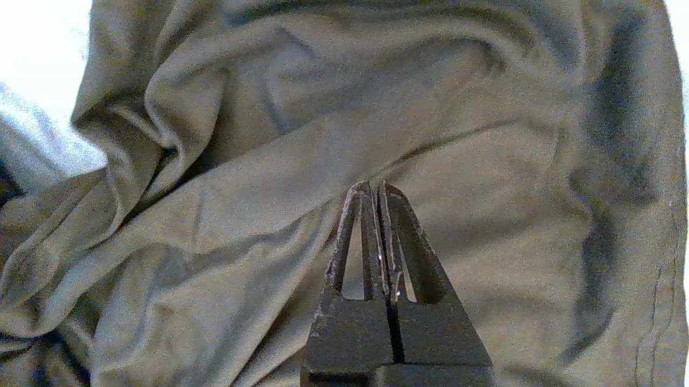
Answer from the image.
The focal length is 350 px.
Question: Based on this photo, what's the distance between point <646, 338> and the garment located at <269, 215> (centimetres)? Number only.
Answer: 19.6

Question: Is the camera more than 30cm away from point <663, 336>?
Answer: no

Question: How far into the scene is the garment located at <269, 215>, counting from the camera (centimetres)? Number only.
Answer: 17.0

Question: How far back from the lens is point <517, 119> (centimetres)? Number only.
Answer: 16.1

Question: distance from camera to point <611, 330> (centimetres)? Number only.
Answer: 16.9

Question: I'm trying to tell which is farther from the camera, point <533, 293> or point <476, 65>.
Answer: point <533, 293>

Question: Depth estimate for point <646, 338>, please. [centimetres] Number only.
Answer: 17.0

